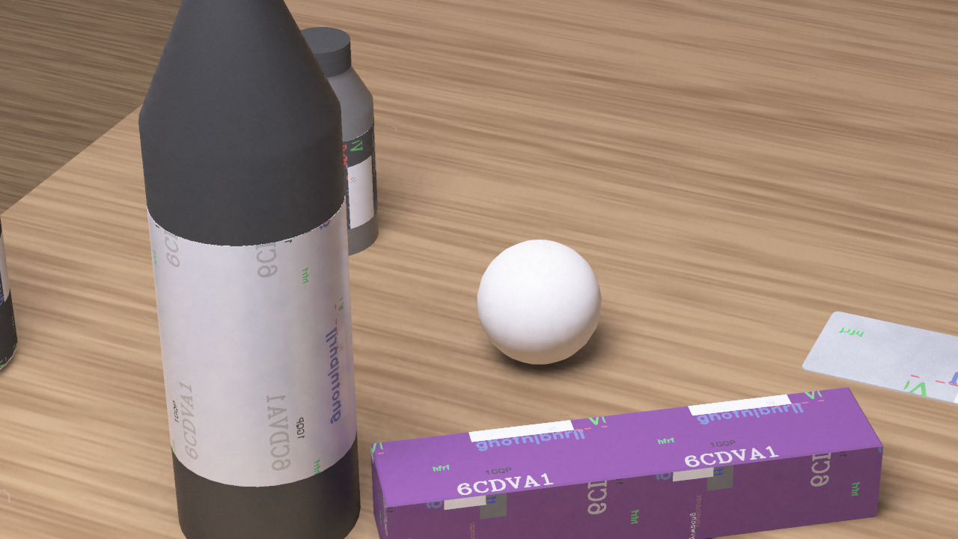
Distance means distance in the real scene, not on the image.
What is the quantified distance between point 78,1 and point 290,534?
83.17 inches

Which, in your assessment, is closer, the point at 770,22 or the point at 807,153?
the point at 807,153

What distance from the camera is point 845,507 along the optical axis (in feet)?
3.051

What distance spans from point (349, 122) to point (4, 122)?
1622 mm

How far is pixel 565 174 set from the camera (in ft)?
3.917

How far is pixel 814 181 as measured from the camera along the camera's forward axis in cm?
118.4

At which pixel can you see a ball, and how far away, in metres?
(539, 302), 1.002 metres

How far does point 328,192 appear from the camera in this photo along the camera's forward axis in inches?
33.36

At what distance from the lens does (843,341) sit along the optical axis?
3.445 feet

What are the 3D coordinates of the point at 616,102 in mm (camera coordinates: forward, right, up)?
(1265, 77, 93)

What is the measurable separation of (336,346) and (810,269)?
1.035 feet

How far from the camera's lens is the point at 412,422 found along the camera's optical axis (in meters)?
1.000

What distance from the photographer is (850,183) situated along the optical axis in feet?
3.876

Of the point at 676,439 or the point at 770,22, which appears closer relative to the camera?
the point at 676,439

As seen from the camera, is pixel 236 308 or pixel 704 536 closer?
pixel 236 308

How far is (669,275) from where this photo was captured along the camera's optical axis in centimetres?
110.5

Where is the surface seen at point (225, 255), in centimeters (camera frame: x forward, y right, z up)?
(83.9, -9.4, 0.5)

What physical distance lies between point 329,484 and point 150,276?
240 millimetres
